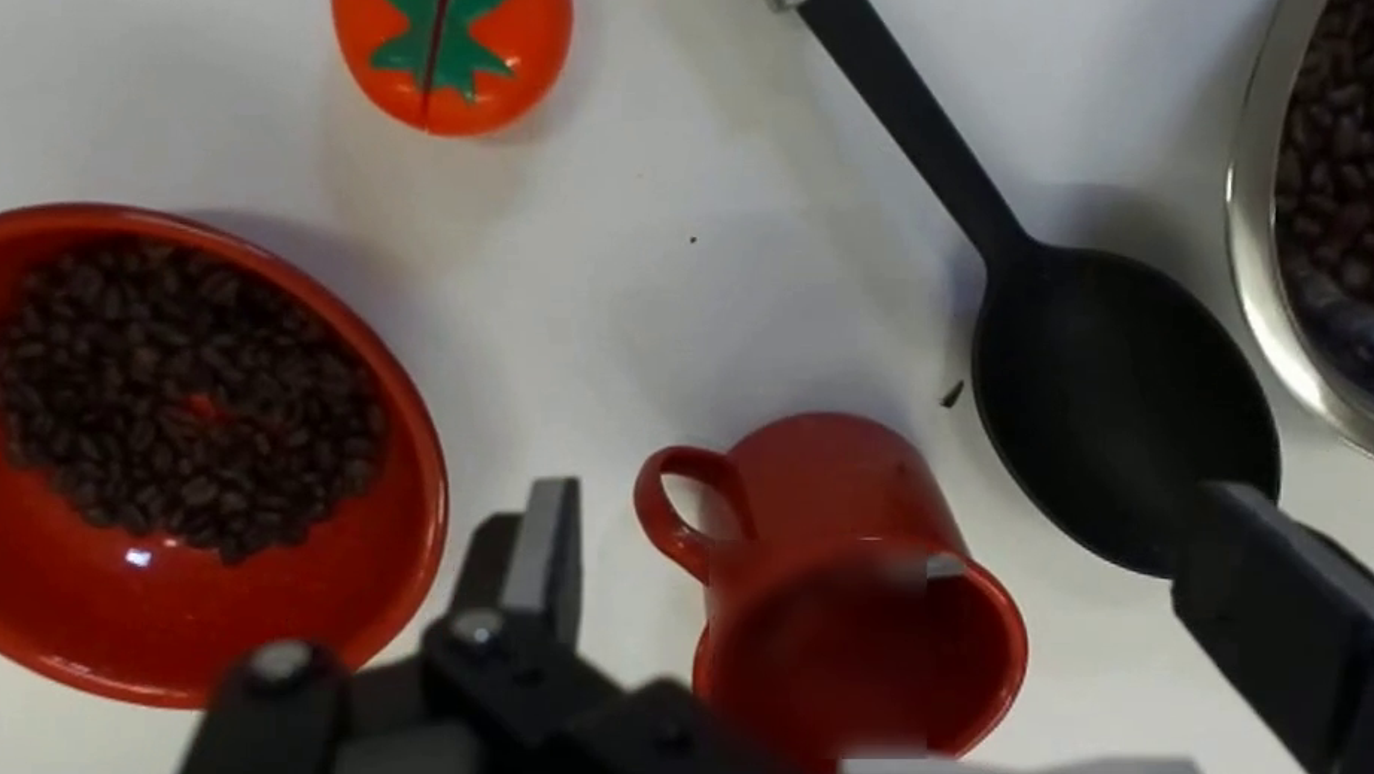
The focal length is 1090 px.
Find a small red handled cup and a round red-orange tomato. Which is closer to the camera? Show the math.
Small red handled cup: pixel (841, 498), depth ~ 30.3 cm
Round red-orange tomato: pixel (453, 9), depth ~ 25.1 cm
Compare the depths: 25.1 < 30.3
Answer: round red-orange tomato
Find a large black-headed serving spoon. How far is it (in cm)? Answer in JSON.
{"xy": [1116, 394], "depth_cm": 31.7}
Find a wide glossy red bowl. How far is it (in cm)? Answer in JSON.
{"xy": [45, 571], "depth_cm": 34.7}
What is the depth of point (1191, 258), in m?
0.330
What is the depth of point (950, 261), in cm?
32.9
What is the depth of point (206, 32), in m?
0.294
